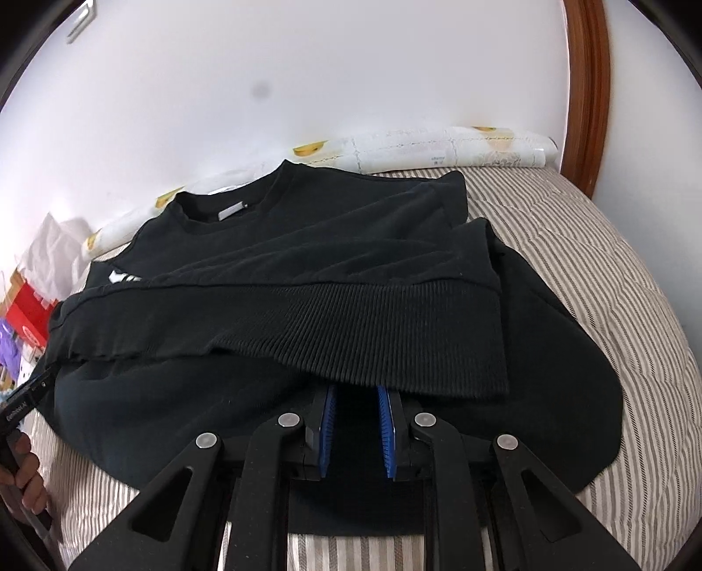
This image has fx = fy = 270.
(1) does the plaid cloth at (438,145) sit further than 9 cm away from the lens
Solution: plaid cloth not found
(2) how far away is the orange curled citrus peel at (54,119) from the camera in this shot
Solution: no orange curled citrus peel in this image
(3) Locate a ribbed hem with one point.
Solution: (395,334)
